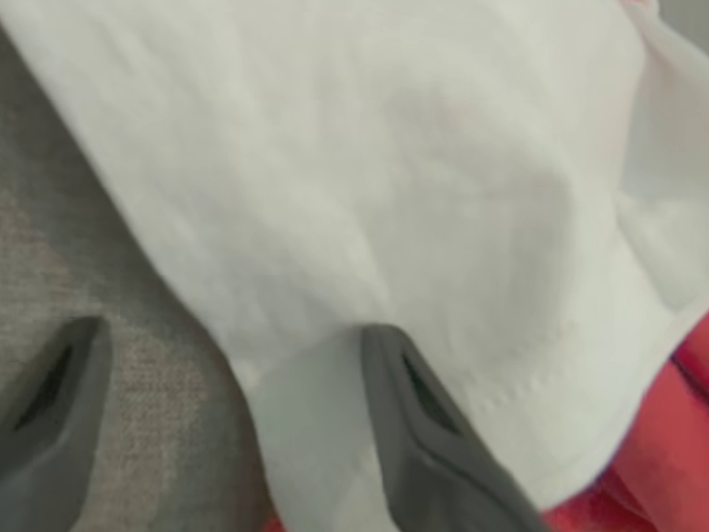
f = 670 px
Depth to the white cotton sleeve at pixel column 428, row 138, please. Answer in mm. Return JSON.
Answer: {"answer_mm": 96}
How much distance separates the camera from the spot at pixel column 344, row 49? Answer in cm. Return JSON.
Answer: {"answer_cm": 9.0}
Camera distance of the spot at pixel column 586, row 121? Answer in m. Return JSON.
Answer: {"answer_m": 0.118}
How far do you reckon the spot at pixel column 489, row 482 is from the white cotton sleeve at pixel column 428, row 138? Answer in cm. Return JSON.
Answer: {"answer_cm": 4.5}
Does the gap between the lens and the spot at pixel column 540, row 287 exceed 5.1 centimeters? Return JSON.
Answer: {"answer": true}
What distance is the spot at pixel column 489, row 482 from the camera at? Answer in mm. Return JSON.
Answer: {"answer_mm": 79}
